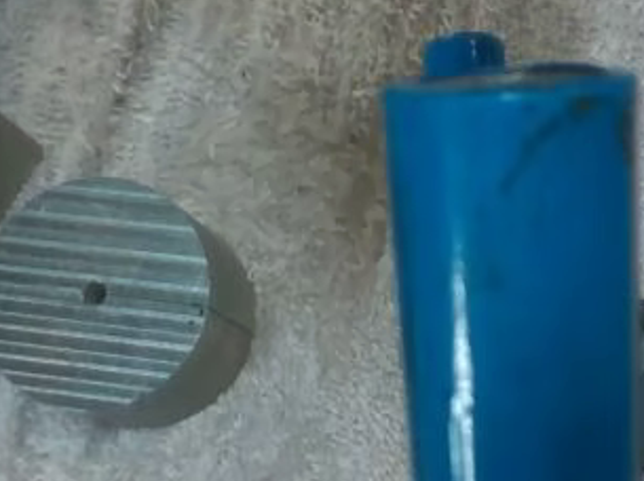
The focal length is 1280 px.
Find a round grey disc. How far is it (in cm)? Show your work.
Position in the image: (119, 309)
Edges: (83, 410), (153, 193)
Size in the image = sqrt((153 - 83)**2 + (410 - 193)**2) = 228 px
Real size ~ 4.6 cm
Distance = focal length * real size / size in the image = 1280 * 4.6 / 228 = 25.8 cm
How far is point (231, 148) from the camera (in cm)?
29.4
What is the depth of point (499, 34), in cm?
29.0
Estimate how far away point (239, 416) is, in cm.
28.4
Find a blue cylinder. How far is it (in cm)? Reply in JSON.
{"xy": [512, 186], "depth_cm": 7.4}
